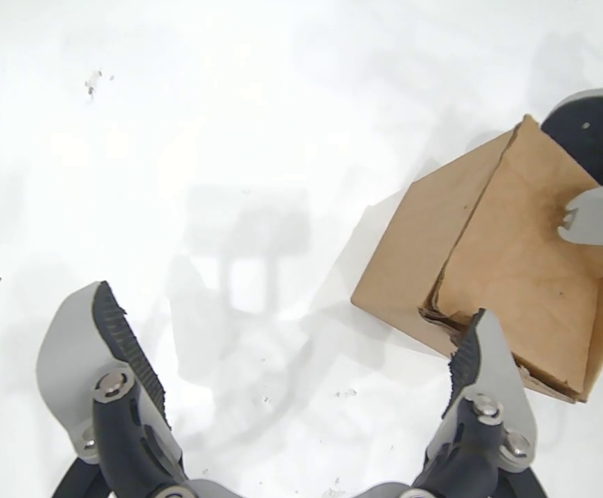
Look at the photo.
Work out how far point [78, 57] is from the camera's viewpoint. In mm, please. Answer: roughly 181 mm
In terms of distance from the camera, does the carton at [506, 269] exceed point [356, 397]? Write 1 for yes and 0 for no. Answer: 0
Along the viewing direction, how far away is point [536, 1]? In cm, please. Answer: roughly 24 cm
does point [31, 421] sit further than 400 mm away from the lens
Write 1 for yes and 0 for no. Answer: 0
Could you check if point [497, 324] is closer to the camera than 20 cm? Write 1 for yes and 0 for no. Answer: 1
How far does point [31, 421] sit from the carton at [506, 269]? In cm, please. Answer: roughly 24 cm
